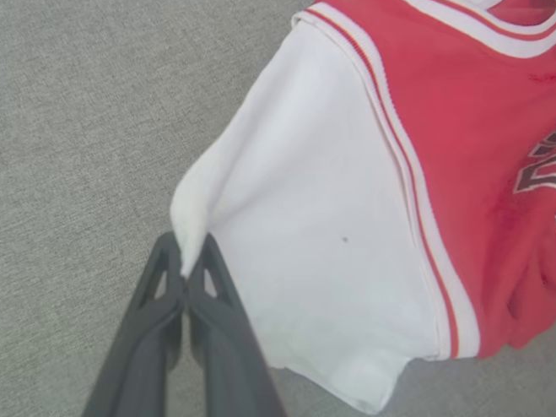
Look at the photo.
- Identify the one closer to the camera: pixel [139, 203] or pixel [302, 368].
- pixel [302, 368]
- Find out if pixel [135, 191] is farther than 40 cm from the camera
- no
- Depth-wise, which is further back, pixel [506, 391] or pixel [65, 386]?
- pixel [506, 391]
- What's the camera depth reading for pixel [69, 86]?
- 21.2 cm
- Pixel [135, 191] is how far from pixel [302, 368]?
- 11.1 cm
